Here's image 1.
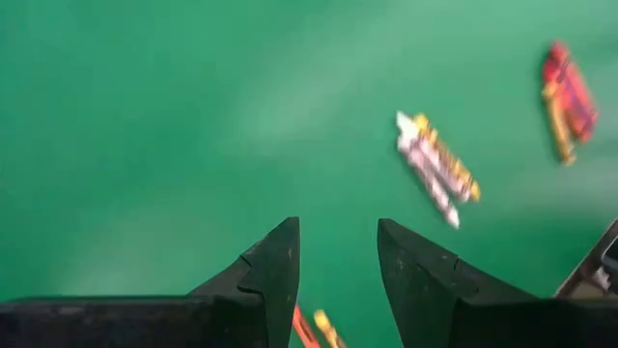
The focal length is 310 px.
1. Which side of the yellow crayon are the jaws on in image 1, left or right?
left
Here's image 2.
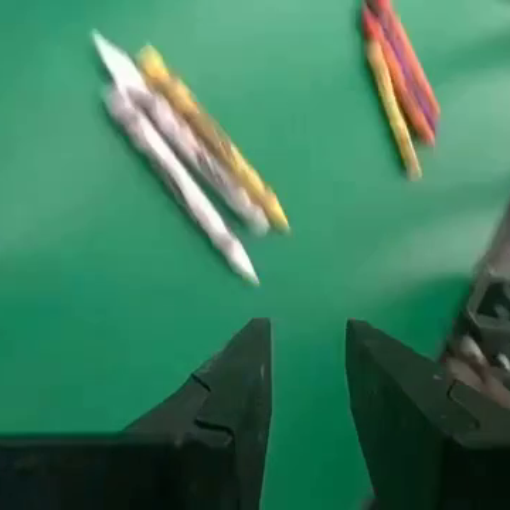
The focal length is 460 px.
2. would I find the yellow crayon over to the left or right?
left
